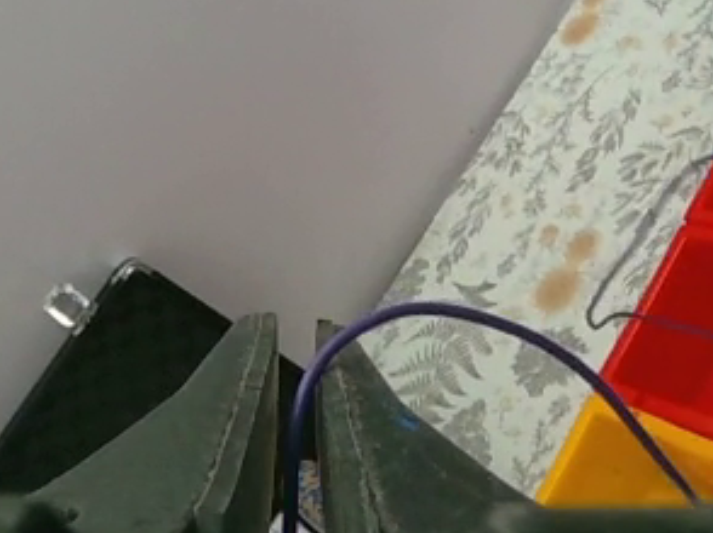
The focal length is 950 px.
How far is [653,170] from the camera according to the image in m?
0.740

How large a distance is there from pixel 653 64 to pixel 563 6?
0.537 ft

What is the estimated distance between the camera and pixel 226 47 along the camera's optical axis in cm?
74.5

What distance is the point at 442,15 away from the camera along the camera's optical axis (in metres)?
0.856

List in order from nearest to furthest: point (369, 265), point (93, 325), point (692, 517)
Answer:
point (692, 517) < point (93, 325) < point (369, 265)

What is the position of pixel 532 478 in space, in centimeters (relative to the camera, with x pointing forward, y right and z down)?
(66.7, 12.0, 14.5)

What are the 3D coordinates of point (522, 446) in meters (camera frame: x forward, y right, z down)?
(0.686, 0.117, 0.127)

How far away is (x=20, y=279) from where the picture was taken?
695 millimetres

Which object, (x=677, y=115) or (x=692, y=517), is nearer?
(x=692, y=517)

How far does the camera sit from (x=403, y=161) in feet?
2.841

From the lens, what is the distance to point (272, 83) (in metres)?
0.775

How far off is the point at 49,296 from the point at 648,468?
437mm

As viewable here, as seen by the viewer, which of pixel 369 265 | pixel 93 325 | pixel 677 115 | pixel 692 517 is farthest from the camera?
pixel 369 265

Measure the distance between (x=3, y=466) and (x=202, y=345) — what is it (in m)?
0.172

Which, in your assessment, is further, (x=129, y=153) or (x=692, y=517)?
(x=129, y=153)

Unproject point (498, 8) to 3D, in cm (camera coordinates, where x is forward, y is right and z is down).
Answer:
(88.9, 13.2, -24.2)

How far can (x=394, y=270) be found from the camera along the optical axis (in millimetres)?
889

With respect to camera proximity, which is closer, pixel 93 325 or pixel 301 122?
pixel 93 325

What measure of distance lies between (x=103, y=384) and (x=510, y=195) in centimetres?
38.0

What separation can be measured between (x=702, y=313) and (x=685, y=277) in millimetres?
30

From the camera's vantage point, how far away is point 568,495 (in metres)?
0.562

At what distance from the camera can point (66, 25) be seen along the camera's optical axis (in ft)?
2.204

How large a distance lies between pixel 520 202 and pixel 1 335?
43.7 centimetres
